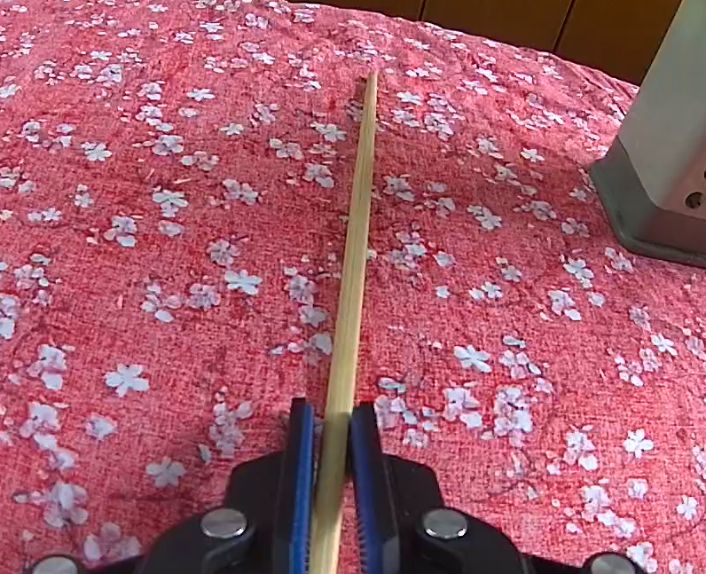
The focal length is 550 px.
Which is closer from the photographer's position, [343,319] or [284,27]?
[343,319]

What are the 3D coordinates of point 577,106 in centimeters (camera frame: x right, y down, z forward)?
(12.1, -9.6, 26.4)

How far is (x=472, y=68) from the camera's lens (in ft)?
0.848

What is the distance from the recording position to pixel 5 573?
0.088 meters

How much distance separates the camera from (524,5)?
117.5 centimetres

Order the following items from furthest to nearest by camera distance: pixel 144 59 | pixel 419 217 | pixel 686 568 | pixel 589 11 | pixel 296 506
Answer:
pixel 589 11, pixel 144 59, pixel 419 217, pixel 686 568, pixel 296 506

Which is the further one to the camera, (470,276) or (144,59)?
(144,59)

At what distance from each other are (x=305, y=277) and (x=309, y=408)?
53mm

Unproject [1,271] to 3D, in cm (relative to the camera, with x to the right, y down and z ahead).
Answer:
(-10.3, -0.5, 13.6)

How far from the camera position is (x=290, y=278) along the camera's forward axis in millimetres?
155

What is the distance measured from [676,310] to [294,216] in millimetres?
144

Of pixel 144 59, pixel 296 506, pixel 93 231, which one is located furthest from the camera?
pixel 144 59

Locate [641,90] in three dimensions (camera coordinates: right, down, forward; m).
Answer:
(0.117, -0.079, 0.189)

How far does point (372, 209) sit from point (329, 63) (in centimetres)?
9.8

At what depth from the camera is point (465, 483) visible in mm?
125

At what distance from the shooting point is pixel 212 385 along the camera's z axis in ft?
0.425

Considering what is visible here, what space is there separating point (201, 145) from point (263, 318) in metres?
0.079

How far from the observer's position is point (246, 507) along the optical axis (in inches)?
3.28

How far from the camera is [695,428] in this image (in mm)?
148

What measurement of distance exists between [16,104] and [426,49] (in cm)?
20.1

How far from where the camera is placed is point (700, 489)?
0.440 feet

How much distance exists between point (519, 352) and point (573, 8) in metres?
1.350

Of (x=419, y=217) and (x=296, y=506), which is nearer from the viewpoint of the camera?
(x=296, y=506)
